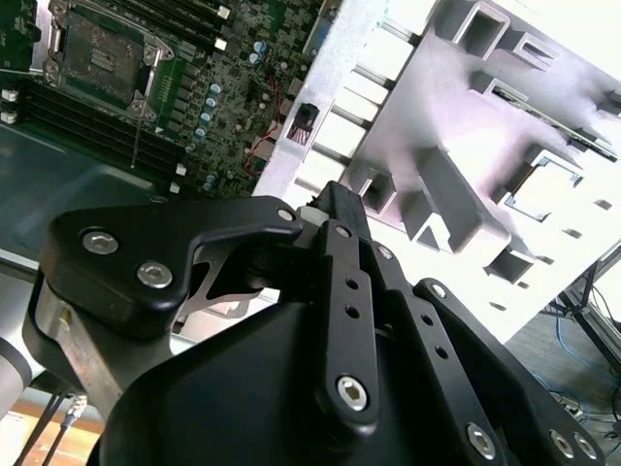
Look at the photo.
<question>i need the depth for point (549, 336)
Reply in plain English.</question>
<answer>The camera is 65.1 in from point (549, 336).</answer>
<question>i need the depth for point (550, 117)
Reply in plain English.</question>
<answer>The camera is 13.0 in from point (550, 117).</answer>
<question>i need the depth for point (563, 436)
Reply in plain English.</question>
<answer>The camera is 3.1 in from point (563, 436).</answer>
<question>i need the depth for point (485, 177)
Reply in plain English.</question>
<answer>The camera is 14.6 in from point (485, 177).</answer>
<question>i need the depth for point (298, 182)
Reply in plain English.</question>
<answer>The camera is 15.2 in from point (298, 182).</answer>
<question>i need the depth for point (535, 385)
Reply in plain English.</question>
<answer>The camera is 3.5 in from point (535, 385).</answer>
